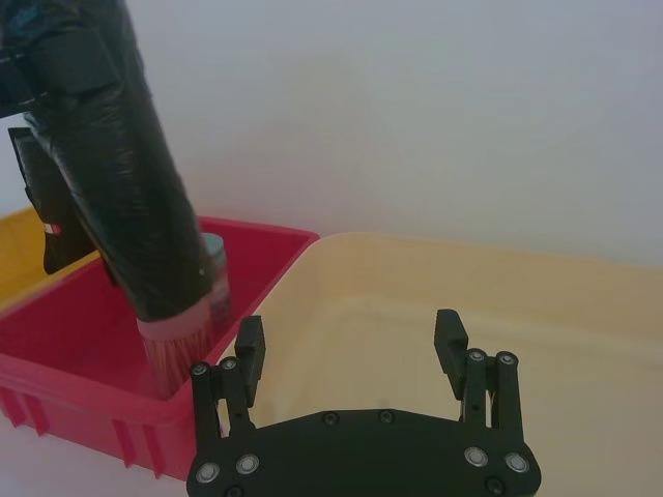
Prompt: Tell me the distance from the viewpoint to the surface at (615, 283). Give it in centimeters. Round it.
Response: 35 cm.

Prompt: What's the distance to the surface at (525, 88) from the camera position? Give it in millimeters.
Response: 321 mm.

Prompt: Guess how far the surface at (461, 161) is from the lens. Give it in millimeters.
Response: 372 mm.

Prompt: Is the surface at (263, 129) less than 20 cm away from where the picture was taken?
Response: No.

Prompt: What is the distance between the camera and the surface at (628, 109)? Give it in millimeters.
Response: 307 mm.

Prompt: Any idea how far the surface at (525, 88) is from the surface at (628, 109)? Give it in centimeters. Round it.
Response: 8 cm.

